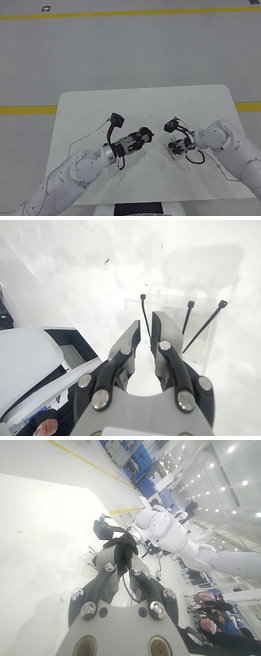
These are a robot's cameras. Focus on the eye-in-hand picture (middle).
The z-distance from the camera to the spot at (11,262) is 90.4 inches.
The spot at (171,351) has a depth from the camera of 3.2 inches.
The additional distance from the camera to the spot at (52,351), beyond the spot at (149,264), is 8.7 inches.
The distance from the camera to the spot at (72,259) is 8.4 inches.
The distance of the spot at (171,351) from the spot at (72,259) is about 9.4 inches.
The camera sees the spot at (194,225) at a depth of 3.6 inches.
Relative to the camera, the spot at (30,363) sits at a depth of 12.6 inches.
